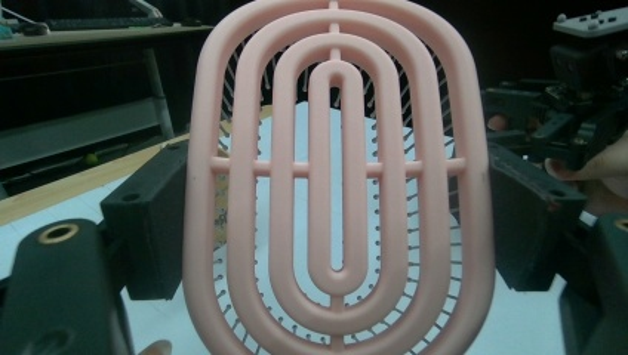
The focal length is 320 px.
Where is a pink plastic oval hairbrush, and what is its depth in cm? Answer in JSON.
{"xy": [323, 312], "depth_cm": 7.1}
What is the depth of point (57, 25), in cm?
120.5
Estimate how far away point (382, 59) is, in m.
0.082
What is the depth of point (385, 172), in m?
0.074
